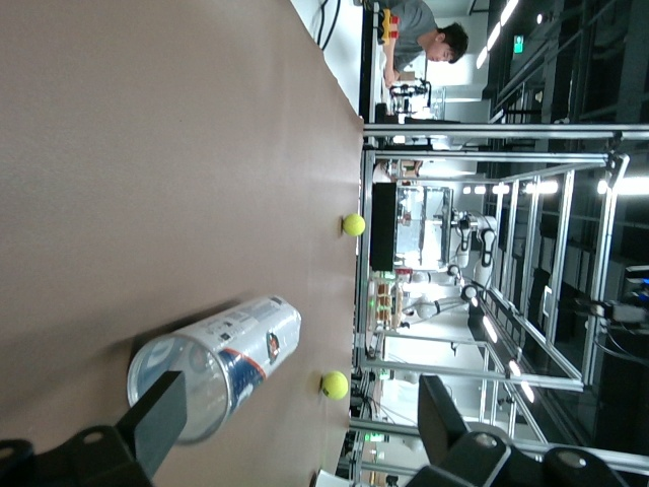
Input: How far from the tips of my gripper is the can at (218, 360)? A rough figure will do. Write numbers in words.
Output: twelve centimetres
